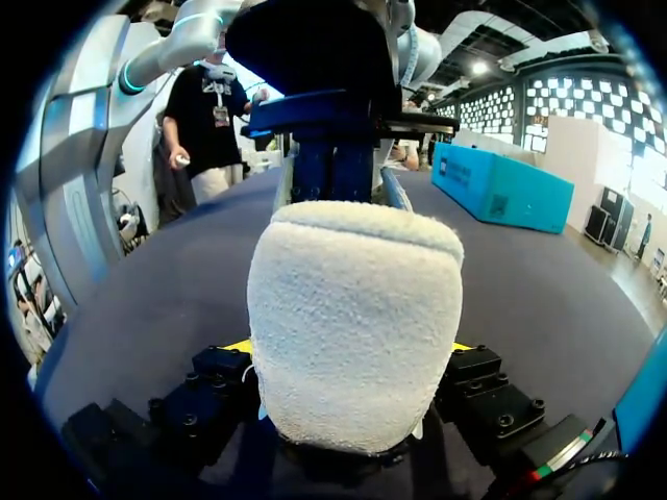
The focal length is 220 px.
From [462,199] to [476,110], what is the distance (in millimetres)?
7468

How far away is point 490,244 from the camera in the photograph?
0.30m

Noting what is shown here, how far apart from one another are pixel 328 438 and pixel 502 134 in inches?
289.04

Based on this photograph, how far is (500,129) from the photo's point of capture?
451.2 centimetres

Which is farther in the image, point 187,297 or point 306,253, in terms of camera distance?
point 187,297

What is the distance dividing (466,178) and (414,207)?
0.16 m

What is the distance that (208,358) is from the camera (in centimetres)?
6.1

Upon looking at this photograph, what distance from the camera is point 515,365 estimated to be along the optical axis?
0.390 feet

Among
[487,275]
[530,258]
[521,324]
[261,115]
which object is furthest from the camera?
[530,258]

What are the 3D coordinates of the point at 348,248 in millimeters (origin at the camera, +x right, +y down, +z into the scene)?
(0, -2, 50)

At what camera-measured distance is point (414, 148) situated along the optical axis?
1.51 m

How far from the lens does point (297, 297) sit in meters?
0.05

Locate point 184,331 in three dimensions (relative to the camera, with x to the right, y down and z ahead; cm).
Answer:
(-13.9, 6.5, 14.1)

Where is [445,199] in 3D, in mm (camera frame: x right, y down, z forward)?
(242, -141, 495)

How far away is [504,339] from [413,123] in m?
0.18

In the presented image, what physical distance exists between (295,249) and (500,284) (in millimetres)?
248

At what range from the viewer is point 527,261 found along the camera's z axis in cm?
25.1

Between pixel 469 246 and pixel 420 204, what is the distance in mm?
186

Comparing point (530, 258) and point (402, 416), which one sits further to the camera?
point (530, 258)

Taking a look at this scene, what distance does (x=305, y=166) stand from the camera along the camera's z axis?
0.12 metres

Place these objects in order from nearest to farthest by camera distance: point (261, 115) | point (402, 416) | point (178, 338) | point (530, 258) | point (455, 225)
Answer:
point (402, 416) < point (261, 115) < point (178, 338) < point (530, 258) < point (455, 225)

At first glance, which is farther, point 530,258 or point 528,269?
point 530,258

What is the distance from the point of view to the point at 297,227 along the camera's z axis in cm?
5.3
